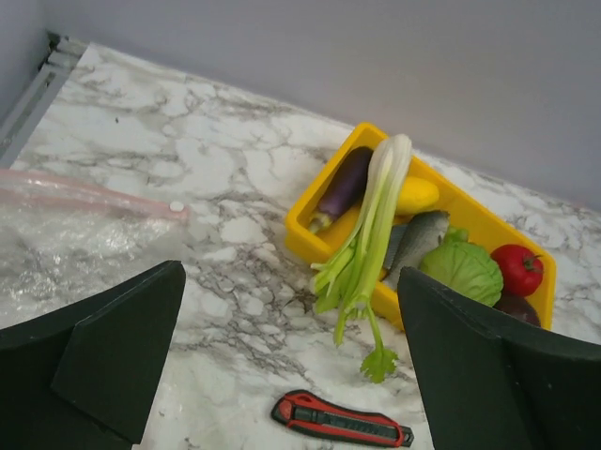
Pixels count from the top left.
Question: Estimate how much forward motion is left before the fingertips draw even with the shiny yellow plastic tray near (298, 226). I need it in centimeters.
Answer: 19.2

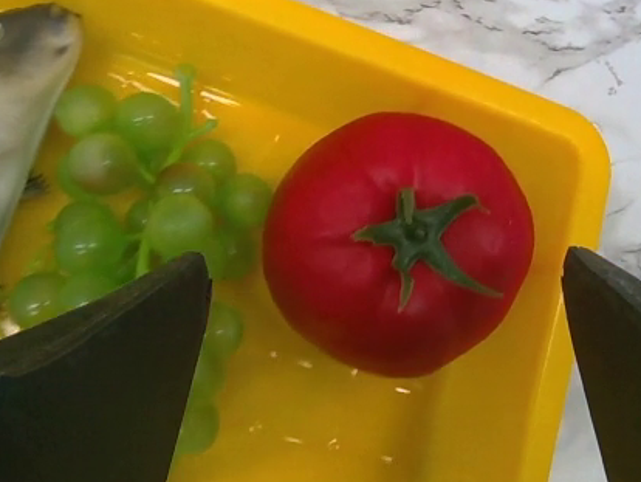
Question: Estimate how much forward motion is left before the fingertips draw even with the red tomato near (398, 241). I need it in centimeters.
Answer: 1.2

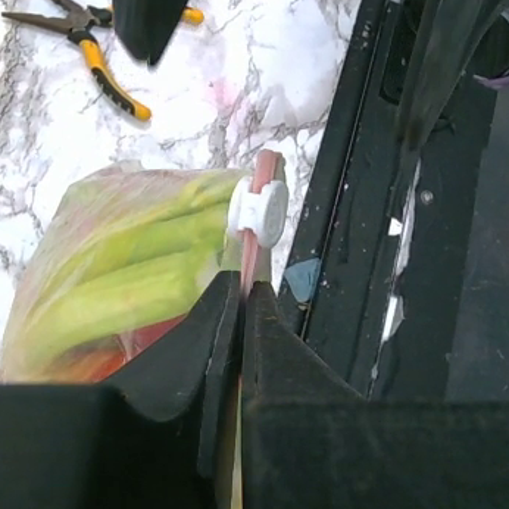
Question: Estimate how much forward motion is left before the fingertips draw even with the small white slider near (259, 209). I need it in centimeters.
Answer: 1.3

